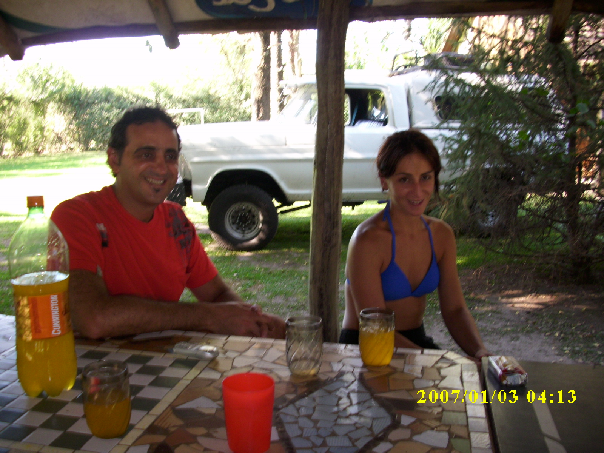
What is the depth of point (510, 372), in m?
1.159
